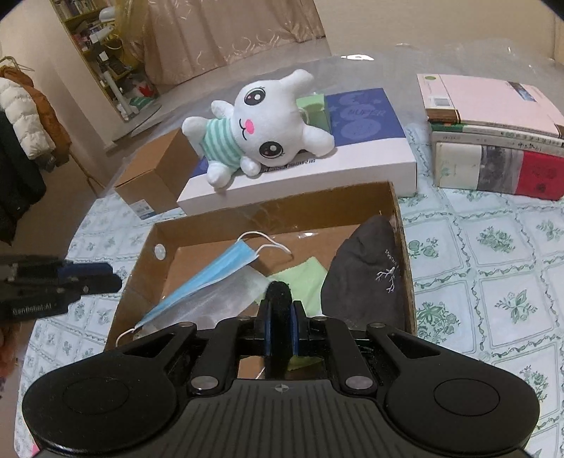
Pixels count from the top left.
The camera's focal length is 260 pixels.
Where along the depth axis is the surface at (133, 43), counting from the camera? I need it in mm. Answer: 1329 millimetres
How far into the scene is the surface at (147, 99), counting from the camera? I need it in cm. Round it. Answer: 157 centimetres
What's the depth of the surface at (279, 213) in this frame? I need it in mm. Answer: 320 millimetres
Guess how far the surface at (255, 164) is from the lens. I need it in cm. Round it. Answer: 34 centimetres
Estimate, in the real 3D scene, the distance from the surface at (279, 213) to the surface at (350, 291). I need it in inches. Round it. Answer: 6 inches
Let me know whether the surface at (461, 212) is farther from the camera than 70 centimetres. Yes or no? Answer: no
